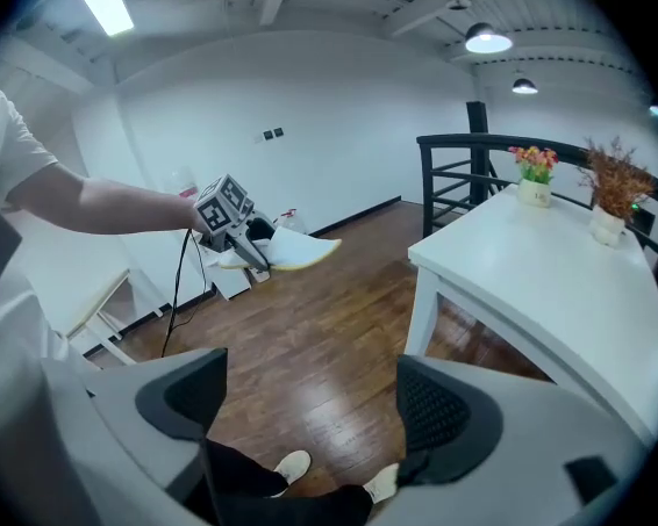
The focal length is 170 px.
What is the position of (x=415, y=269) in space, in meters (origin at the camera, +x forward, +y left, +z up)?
(1.523, -0.786, -0.060)

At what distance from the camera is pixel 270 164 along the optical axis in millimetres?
1773

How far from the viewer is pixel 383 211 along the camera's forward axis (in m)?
2.770

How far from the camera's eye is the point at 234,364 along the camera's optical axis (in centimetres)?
107.4

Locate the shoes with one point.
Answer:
[292, 465]

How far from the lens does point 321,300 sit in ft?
4.805

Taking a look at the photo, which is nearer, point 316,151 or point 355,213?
point 316,151

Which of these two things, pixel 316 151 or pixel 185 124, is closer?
pixel 185 124

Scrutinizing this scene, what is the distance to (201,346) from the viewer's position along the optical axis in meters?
1.240

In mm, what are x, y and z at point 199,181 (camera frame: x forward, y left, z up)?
(1459, 1328, 864)

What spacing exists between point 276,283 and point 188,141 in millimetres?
1770

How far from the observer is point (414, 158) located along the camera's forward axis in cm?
271.5

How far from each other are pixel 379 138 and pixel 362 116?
1.384 ft

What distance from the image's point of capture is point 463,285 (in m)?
0.276

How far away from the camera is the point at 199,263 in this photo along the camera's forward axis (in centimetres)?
163.1

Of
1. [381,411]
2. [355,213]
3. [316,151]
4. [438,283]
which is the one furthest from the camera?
[355,213]

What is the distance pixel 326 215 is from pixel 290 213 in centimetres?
59.1

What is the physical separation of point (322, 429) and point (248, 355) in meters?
0.738
